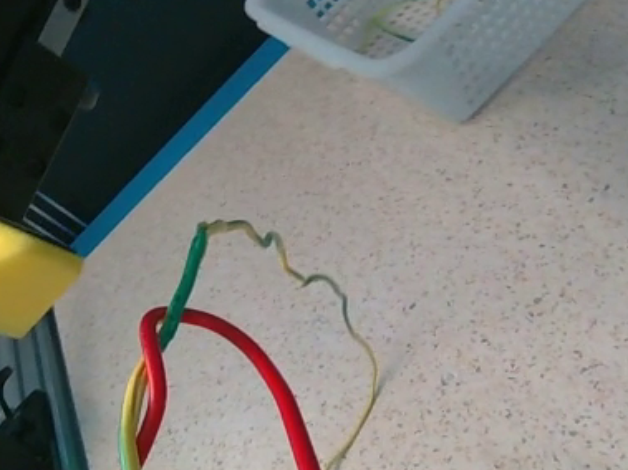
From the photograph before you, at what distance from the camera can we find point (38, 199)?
30.57 inches

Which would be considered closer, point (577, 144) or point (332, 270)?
point (577, 144)

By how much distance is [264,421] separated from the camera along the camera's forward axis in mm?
453

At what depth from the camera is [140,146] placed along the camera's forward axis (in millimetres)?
801

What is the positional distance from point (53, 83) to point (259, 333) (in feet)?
1.097

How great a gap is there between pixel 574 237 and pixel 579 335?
6.7cm

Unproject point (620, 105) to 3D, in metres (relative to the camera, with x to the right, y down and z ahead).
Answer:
(0.200, -0.084, 0.430)

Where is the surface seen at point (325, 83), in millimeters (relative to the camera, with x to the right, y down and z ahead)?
(12, -147, 655)

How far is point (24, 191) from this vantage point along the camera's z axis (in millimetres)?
200

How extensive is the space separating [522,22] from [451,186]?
0.122 m

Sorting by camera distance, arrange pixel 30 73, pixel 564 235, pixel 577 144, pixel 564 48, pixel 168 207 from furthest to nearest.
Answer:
pixel 168 207 > pixel 564 48 > pixel 577 144 > pixel 564 235 > pixel 30 73

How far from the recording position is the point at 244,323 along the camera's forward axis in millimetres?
526

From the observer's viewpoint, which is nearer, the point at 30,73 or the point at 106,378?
the point at 30,73

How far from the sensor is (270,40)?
31.13 inches

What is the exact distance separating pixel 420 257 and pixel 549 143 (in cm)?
11.6

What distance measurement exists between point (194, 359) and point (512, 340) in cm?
27.2

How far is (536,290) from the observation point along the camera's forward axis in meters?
0.388

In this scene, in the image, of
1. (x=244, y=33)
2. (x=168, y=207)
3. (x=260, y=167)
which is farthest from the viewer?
(x=244, y=33)

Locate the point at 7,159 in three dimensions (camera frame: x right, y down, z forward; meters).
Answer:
(-0.090, -0.022, 0.194)

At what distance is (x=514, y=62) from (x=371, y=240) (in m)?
0.167

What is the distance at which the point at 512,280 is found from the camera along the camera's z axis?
40.1 centimetres

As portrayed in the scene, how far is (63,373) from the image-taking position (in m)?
0.653

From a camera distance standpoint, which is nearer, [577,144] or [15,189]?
[15,189]
